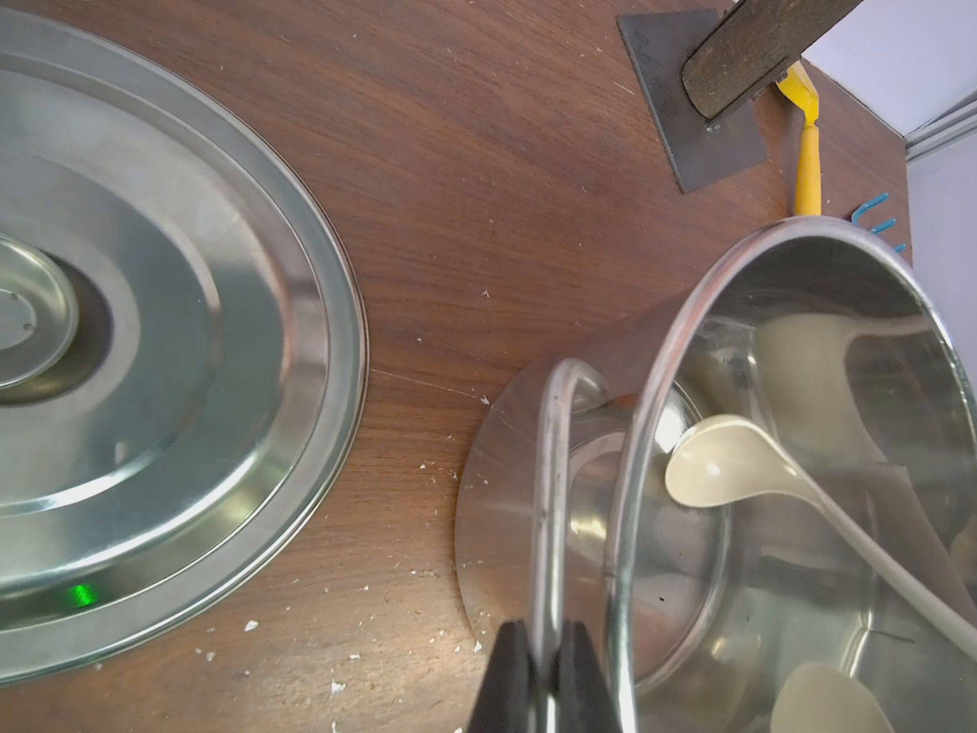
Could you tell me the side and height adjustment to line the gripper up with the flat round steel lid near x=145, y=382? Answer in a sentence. To center the flat round steel lid on the tool axis, the gripper moves 7.2 inches left and 0.1 inches up.
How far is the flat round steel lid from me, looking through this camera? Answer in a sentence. The image puts the flat round steel lid at a depth of 7.5 inches.
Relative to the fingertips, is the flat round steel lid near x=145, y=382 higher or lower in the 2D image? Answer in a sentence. The flat round steel lid near x=145, y=382 is higher in the 2D image.
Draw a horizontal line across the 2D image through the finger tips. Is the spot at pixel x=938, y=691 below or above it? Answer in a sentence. In the 2D image, the spot at pixel x=938, y=691 is below the finger tips.
